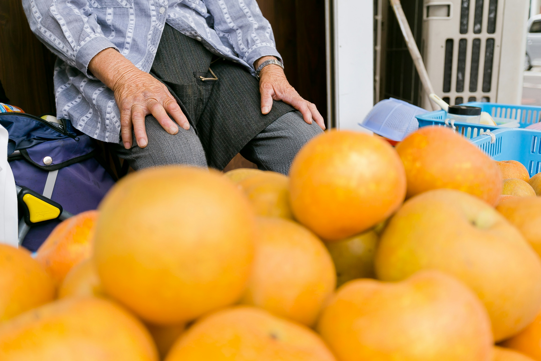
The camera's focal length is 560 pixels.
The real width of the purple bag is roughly twenty-seven centimetres.
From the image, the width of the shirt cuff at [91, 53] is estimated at nine centimetres.
